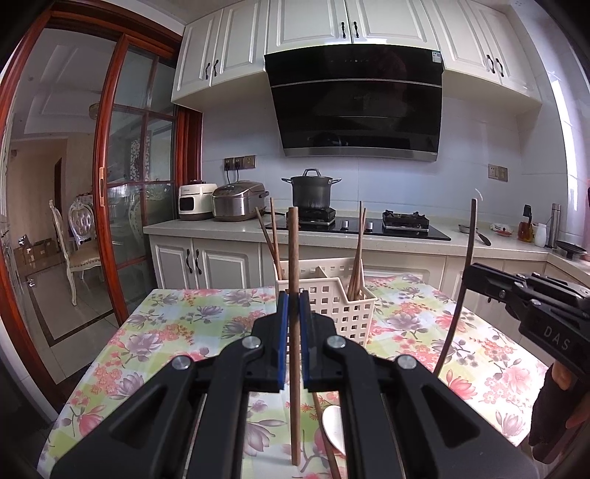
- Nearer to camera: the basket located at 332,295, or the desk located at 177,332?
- the basket
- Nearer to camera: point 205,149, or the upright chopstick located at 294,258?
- the upright chopstick located at 294,258
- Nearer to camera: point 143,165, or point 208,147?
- point 143,165
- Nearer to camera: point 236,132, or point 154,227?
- point 154,227
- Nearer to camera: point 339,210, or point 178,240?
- point 178,240
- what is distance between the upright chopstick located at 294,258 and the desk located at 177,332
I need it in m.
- 0.387 m
